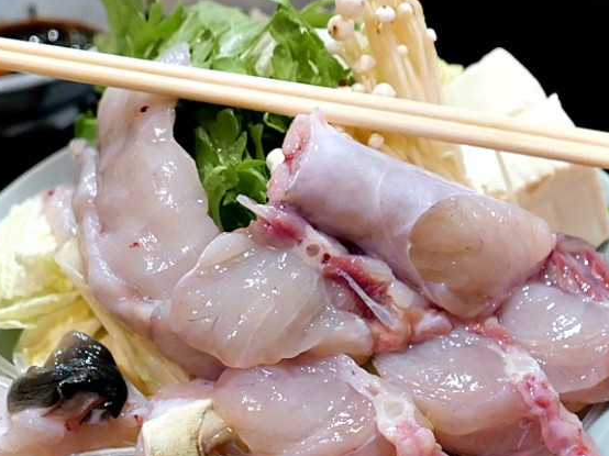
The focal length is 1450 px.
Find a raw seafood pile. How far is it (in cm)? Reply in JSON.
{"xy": [308, 335], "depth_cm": 37.3}
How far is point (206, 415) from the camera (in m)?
0.363
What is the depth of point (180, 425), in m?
0.359
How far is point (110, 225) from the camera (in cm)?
41.0
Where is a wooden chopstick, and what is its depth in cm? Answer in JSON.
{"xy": [220, 87], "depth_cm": 40.2}
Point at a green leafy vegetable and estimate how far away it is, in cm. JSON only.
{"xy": [219, 51], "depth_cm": 44.4}
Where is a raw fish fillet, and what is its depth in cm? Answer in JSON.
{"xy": [141, 218], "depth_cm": 40.0}
